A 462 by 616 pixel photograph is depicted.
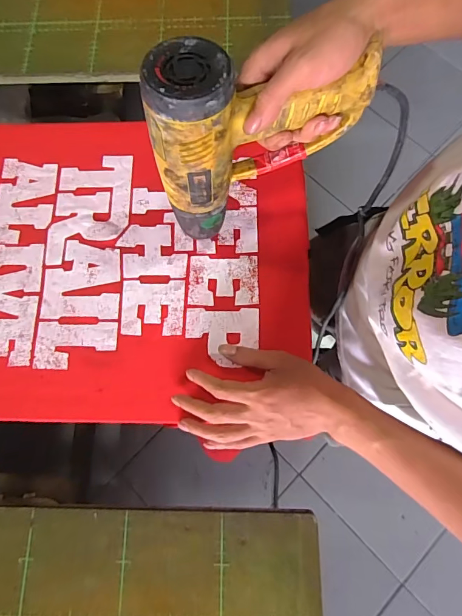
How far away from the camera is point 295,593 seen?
43.8cm

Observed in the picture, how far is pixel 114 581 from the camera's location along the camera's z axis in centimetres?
44.3

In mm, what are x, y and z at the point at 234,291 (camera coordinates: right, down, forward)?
(2, -27, 500)

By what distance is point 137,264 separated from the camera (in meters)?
0.507

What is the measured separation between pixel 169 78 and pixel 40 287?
332 mm

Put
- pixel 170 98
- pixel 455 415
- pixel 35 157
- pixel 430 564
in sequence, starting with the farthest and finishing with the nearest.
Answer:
pixel 430 564 > pixel 35 157 > pixel 455 415 > pixel 170 98

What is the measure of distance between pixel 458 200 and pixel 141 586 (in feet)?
1.538

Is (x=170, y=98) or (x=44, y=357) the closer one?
(x=170, y=98)

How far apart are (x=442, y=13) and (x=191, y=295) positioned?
365mm

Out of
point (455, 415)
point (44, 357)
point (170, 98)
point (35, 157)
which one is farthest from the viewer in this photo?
point (35, 157)

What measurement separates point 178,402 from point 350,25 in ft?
1.249

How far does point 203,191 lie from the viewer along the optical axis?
0.369 meters

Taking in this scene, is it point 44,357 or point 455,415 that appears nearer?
point 455,415

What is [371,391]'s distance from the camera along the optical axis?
0.495m

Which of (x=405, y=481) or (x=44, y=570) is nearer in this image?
(x=405, y=481)

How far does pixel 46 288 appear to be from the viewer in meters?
0.503

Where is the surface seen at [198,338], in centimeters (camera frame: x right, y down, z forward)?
(-4.0, 3.0, 48.7)

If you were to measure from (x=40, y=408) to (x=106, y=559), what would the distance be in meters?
0.173

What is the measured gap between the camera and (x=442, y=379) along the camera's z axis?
1.054 feet

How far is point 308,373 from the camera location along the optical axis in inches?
17.12

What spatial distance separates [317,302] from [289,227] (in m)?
0.215

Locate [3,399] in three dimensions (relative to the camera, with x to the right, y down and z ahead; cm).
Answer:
(-26.5, 10.0, 47.7)

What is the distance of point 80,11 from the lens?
0.587 m
